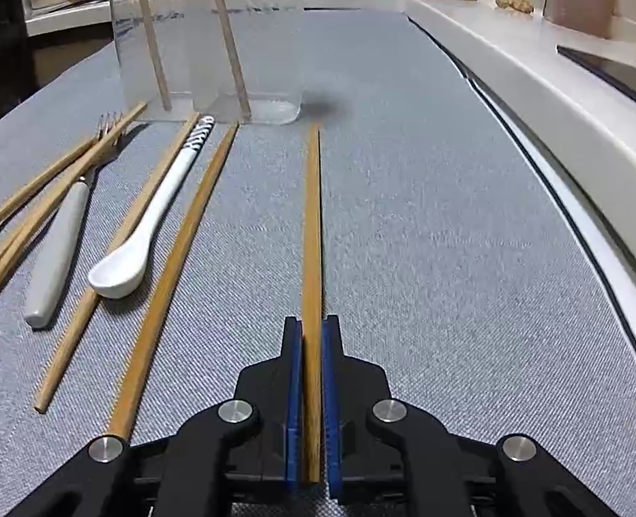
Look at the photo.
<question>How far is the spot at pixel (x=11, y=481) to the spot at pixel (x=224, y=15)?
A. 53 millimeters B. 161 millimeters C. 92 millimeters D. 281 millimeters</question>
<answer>D</answer>
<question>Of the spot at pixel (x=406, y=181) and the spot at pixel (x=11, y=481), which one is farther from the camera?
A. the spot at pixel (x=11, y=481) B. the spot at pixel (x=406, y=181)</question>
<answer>B</answer>
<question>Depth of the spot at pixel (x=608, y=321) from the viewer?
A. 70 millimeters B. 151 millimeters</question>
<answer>B</answer>
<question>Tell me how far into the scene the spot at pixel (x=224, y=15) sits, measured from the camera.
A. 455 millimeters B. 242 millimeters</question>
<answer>B</answer>
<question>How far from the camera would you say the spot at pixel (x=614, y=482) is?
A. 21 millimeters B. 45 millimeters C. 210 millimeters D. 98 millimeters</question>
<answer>D</answer>
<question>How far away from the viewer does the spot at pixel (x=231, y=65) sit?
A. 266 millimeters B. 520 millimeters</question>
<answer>A</answer>
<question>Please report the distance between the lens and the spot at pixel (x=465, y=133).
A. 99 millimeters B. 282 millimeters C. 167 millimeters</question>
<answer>B</answer>
